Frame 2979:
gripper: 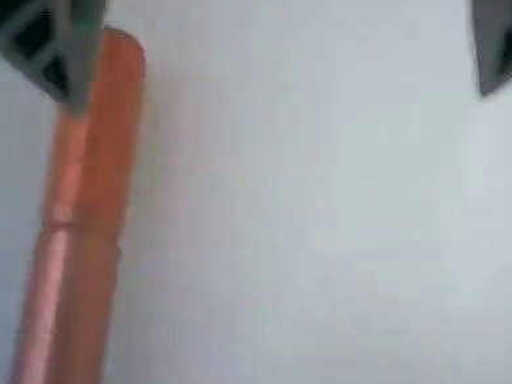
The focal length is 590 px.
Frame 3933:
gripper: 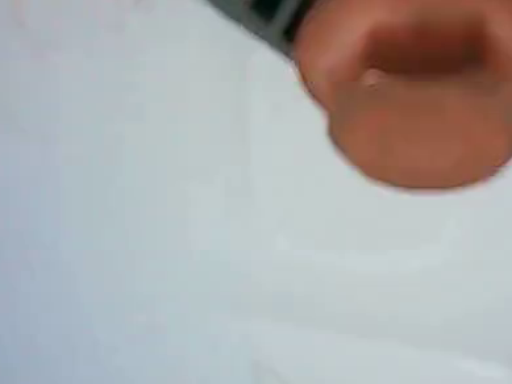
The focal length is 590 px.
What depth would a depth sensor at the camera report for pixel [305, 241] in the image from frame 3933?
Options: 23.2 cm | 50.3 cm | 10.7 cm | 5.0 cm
23.2 cm

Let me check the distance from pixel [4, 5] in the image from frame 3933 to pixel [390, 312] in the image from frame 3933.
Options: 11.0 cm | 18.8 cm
18.8 cm

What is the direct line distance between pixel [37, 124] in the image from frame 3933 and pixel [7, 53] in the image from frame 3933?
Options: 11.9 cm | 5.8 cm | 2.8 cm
2.8 cm

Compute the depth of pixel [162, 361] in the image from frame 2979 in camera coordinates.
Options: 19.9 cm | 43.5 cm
19.9 cm

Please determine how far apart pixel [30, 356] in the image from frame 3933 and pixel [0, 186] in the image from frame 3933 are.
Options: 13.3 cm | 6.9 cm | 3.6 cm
6.9 cm

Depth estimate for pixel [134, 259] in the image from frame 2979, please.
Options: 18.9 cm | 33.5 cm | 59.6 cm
18.9 cm

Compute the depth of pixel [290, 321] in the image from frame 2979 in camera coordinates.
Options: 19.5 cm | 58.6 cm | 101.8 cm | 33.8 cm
19.5 cm

